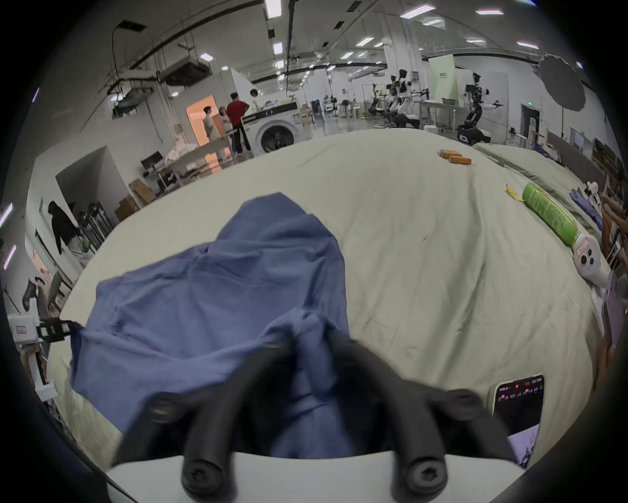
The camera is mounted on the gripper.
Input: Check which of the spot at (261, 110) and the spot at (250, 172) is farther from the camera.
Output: The spot at (261, 110).
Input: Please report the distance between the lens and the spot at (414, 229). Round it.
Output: About 9 inches.
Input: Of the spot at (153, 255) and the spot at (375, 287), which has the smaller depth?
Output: The spot at (375, 287).
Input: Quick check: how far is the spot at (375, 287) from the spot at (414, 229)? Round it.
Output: About 4 inches.
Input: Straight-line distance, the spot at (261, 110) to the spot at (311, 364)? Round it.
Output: About 83 inches.
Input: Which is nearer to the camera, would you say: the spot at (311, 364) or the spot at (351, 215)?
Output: The spot at (311, 364).
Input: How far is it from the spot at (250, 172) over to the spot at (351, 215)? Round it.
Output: About 19 inches.
